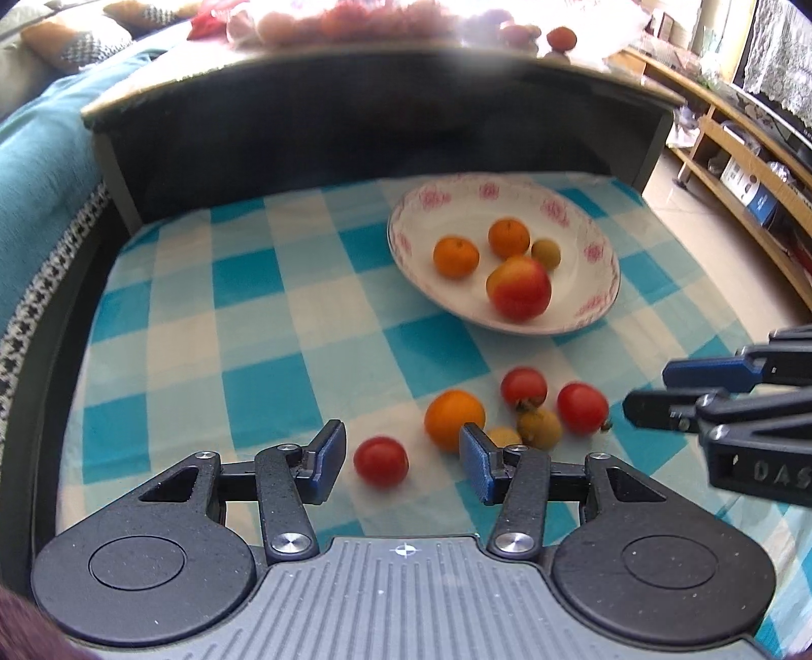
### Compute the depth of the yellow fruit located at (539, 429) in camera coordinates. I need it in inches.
7.8in or so.

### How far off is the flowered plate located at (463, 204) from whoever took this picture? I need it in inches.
I'd estimate 12.6in.

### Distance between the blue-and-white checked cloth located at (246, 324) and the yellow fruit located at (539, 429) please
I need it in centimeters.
approx 20.2cm

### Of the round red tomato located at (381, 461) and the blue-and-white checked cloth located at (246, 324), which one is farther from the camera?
The blue-and-white checked cloth.

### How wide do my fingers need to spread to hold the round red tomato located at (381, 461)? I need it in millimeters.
Around 26mm, I'd say.

